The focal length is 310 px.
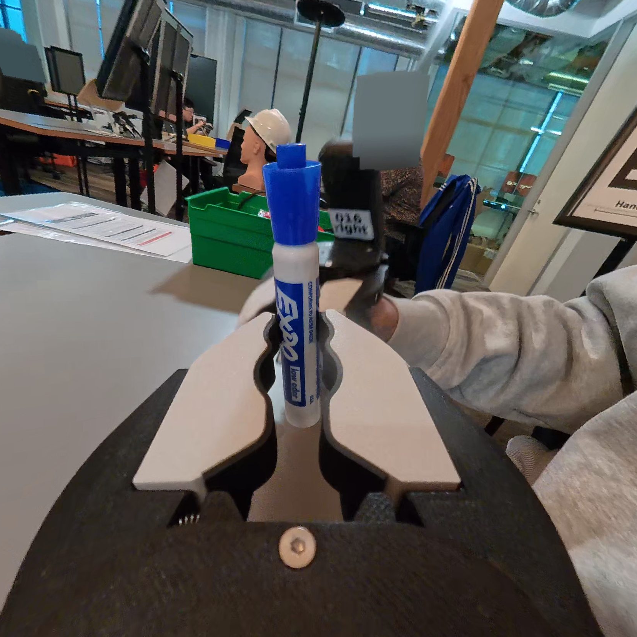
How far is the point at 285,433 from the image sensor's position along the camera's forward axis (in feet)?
0.811

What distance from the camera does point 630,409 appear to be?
0.236 m

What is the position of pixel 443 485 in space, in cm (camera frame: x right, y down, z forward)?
(2.5, 3.4, 6.2)

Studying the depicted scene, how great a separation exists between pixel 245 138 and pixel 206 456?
1.927 metres

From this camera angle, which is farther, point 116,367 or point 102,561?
point 116,367

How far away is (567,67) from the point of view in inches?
161.82

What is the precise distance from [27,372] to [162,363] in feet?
0.327

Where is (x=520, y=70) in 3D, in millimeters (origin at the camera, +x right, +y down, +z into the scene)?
(2782, -3416, 4686)

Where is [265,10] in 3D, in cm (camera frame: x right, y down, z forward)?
(-87.2, -488.5, 523.7)

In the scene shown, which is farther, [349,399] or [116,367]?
[116,367]

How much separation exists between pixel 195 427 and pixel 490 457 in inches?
2.66

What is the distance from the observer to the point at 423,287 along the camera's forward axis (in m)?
2.051

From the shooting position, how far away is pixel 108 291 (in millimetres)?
373

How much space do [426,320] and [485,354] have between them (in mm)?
67

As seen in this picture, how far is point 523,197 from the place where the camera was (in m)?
4.402

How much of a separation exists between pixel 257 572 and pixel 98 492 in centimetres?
3.7

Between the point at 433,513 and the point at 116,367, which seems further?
the point at 116,367

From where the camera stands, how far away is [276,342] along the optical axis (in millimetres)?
121

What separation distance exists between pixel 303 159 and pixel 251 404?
0.073 m

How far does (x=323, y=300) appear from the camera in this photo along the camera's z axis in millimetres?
220

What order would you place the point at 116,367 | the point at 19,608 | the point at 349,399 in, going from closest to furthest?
1. the point at 19,608
2. the point at 349,399
3. the point at 116,367

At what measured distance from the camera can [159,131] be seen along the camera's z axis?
356.6cm

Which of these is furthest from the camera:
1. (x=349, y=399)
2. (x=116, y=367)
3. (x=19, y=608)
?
(x=116, y=367)
